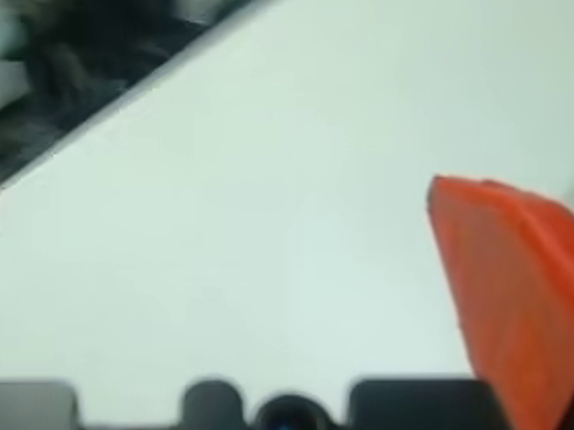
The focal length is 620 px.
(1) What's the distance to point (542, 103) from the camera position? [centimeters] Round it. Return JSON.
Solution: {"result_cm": 41}
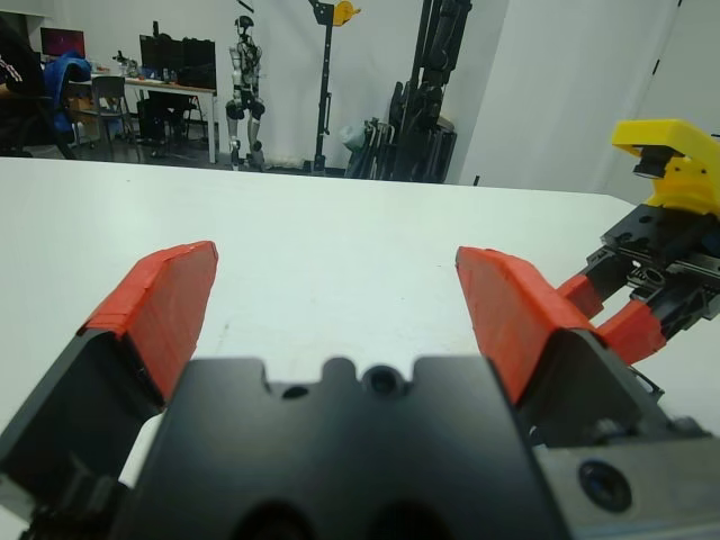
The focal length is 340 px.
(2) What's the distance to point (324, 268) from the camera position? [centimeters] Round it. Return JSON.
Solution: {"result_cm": 35}
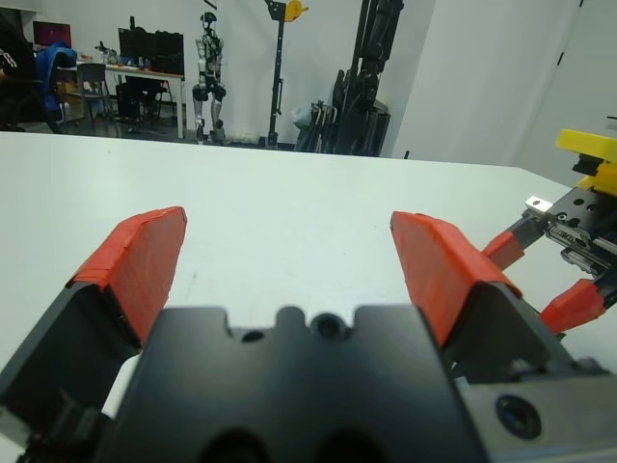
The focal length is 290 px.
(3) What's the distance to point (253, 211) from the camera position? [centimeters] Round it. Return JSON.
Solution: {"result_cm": 39}
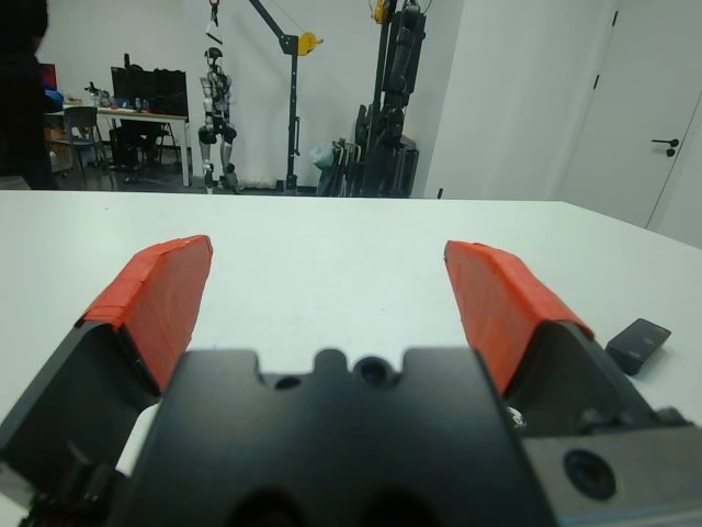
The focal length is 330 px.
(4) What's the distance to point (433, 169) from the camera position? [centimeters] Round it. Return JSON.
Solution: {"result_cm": 278}
